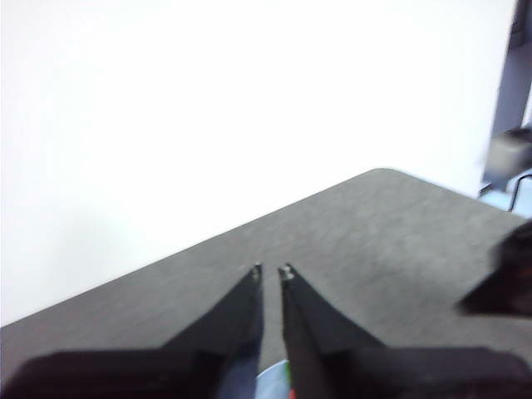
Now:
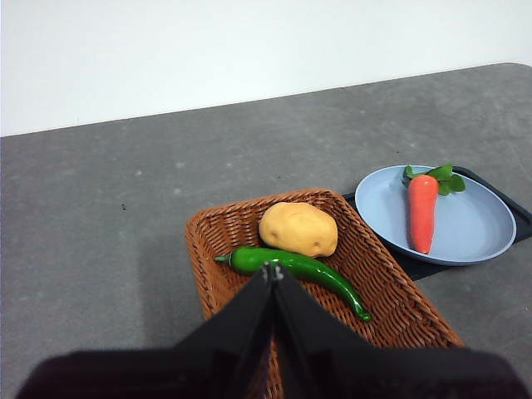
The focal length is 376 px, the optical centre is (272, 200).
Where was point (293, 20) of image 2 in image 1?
[147, 191]
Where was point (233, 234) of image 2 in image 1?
out of view
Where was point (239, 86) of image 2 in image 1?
[99, 269]
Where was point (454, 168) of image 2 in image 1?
hidden
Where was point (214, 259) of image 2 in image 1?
out of view
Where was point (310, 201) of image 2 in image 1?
out of view
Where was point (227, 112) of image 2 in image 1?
[86, 305]
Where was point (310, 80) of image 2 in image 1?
[183, 238]
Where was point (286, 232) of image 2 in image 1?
out of view
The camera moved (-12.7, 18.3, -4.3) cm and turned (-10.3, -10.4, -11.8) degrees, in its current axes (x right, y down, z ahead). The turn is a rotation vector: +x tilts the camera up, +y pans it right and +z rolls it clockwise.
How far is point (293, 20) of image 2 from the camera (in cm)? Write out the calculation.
Same point in image 1: (147, 191)
Lens distortion: small
With the camera's turn undone = (147, 191) rotated by (10.3, 10.4, 11.8) degrees = (228, 106)
Shift in y = 106 - 20 = 86 px
Pixels from centre = 106 - 200 = -94 px
Depth = (focal length × move down - pixels from centre × move ahead) / shift = (376 × 18.3 - (-94) × (-4.3)) / 86 = (6880.8 - 404.2) / 86 = 6476.6 / 86 = 75.3 cm
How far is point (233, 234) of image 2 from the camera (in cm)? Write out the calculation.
Same point in image 1: out of view, so can't triangulate
Estimated depth ≈ 46.0 cm
